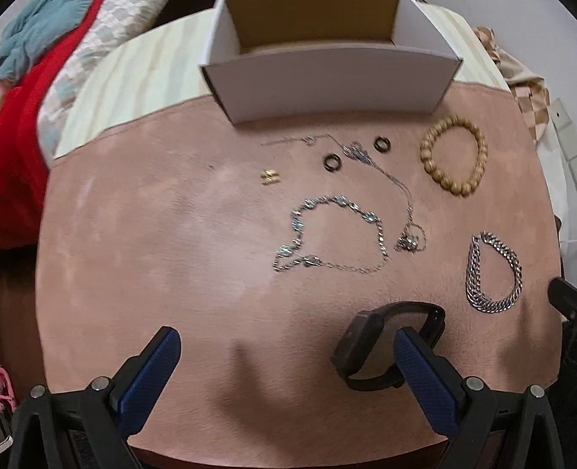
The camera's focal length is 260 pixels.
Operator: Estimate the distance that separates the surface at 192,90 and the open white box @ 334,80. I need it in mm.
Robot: about 149 mm
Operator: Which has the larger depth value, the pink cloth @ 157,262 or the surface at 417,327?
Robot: the pink cloth @ 157,262
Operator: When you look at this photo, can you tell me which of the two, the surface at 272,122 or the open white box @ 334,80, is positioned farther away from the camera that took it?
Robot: the surface at 272,122
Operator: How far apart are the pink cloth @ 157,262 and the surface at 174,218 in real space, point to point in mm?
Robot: about 37 mm
